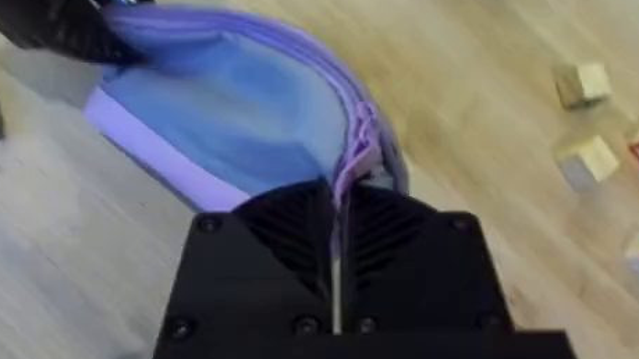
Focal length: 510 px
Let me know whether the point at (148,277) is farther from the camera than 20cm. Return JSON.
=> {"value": true}
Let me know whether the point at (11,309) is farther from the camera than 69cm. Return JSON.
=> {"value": false}
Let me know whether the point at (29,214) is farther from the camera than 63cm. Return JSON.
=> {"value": false}
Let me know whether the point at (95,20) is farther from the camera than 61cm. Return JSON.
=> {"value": false}
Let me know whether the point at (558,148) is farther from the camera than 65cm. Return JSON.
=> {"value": false}
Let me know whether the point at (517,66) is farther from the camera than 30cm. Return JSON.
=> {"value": true}
